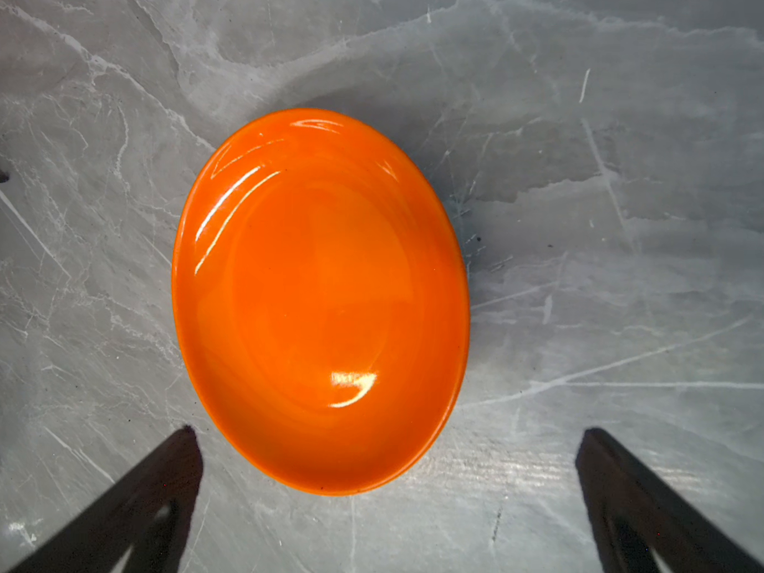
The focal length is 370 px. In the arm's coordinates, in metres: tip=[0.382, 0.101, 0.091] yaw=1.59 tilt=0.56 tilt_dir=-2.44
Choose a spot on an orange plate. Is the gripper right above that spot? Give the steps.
Orange plate: pixel (319, 298)
Going straight down, the gripper lands at: (437, 374)
Offset right in the picture ≈ -0.064 m
Offset up in the picture ≈ 0.017 m
Picture right, in the arm's axes = (cos(yaw), sin(yaw)) = (cos(1.59), sin(1.59)) = (-0.019, 1.000)
Picture up, in the arm's axes = (-sin(yaw), cos(yaw)) = (-1.000, -0.019)
Move = offset right · picture right + offset up · picture up = -0.064 · (-0.019, 1.000) + 0.017 · (-1.000, -0.019) = (-0.016, -0.064) m
Goal = tip + move = (0.382, 0.101) + (-0.016, -0.064) = (0.366, 0.037) m
Distance to move = √((-0.016)² + (-0.064)²) = 0.066 m
Lined up (within 0.02 m)? 0.066 ≥ 0.02, so no
